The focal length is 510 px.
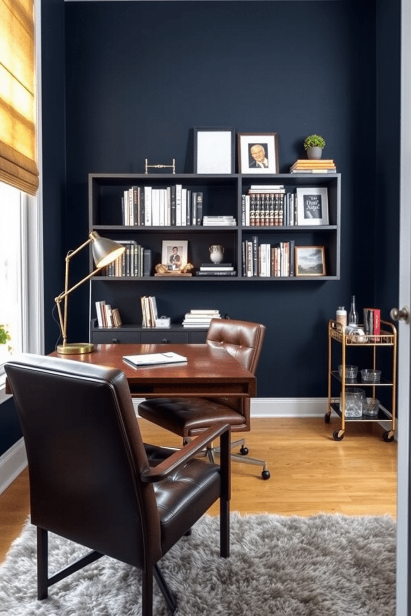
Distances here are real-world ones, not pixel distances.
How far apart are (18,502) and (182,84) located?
3.13 meters

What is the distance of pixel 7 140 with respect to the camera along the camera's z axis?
8.85 feet

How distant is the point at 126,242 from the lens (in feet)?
12.2

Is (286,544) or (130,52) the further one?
(130,52)

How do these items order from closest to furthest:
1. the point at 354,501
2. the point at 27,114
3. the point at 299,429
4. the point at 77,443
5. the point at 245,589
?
the point at 77,443 < the point at 245,589 < the point at 354,501 < the point at 27,114 < the point at 299,429

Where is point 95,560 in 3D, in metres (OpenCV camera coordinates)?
(-0.40, 0.92, 1.85)

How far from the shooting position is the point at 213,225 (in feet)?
12.1

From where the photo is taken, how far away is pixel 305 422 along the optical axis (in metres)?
3.87

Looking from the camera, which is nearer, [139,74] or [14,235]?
[14,235]

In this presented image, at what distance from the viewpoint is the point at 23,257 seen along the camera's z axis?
127 inches

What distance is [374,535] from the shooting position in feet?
7.05

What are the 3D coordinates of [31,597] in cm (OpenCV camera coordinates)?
(-61, 101, 176)

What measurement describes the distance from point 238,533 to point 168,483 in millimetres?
638

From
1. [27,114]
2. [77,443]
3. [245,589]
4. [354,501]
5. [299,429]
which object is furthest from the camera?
[299,429]

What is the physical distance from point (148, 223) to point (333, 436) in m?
2.00

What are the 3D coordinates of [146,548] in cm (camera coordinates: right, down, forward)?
(-16, 68, 142)

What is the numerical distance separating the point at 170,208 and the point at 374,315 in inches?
64.6

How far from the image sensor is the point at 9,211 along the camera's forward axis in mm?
3092

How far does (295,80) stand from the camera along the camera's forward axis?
392cm

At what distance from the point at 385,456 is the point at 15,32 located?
10.9 ft

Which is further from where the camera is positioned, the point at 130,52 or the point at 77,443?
the point at 130,52

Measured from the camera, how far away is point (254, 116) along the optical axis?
3.92m

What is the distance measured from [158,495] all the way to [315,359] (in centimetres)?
259
